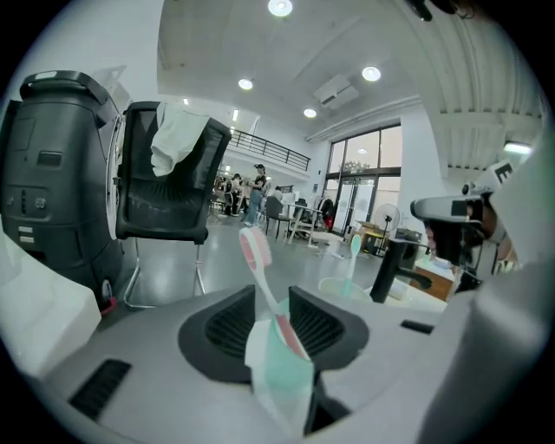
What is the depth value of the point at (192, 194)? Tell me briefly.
Maybe 1.9 feet.

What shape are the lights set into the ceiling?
Round

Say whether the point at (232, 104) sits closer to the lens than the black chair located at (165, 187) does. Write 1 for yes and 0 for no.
0

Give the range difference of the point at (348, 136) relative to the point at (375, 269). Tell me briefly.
It's 8.4 feet farther away.

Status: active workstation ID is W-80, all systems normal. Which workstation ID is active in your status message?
The active workstation ID is W-80.

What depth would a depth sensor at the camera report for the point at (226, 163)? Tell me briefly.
16.1 feet, roughly.

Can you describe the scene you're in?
I'm in a bright, high-ceilinged indoor space with white walls, a grey floor and tall windows at the back. A pink and white toothbrush is right in front of me, between my gripper's dark ribbed fingers, and there is a mesh-backed chair with a pale cloth over it to the left. People and more furniture can be seen further back.

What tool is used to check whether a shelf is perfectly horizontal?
A spirit level

